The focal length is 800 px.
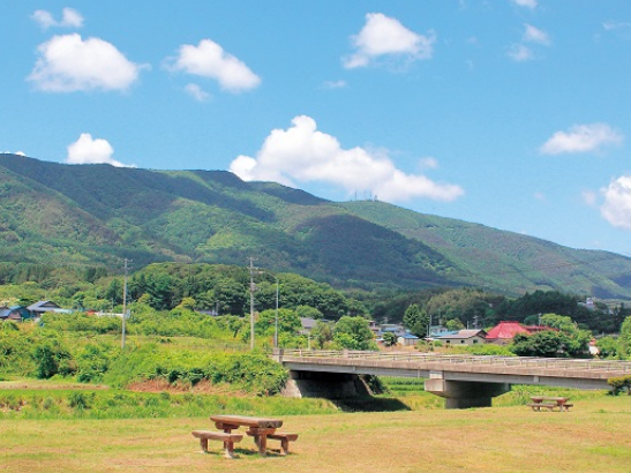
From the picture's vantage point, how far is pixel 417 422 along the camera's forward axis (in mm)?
30293

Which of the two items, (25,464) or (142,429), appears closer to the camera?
(25,464)

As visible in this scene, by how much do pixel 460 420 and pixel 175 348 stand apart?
4678 cm

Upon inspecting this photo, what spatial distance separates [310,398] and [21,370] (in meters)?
28.7

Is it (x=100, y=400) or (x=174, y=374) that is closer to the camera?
(x=100, y=400)

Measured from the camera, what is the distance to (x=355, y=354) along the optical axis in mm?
66422

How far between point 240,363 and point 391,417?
30354mm

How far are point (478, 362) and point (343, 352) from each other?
1356 cm

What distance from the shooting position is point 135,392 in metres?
54.7

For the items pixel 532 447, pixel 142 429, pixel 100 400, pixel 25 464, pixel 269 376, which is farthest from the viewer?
pixel 269 376

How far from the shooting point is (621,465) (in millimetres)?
21562

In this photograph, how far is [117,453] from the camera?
72.4 ft

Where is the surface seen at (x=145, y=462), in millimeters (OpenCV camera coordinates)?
(-4385, 5834, 20465)

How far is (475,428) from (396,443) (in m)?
4.28

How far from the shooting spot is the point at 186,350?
7214cm

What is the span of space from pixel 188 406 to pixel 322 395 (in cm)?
2223

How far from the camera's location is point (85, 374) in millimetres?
68083

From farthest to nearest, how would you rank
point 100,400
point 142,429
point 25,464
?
point 100,400 → point 142,429 → point 25,464

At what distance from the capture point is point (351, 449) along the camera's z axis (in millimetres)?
23134

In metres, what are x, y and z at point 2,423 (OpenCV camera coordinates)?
(-12.28, 7.37, 31.03)

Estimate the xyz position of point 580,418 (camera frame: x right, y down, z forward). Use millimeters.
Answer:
(10032, 6879, 30269)

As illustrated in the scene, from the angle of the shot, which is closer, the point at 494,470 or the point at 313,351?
the point at 494,470

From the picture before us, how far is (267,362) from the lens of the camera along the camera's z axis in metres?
65.0
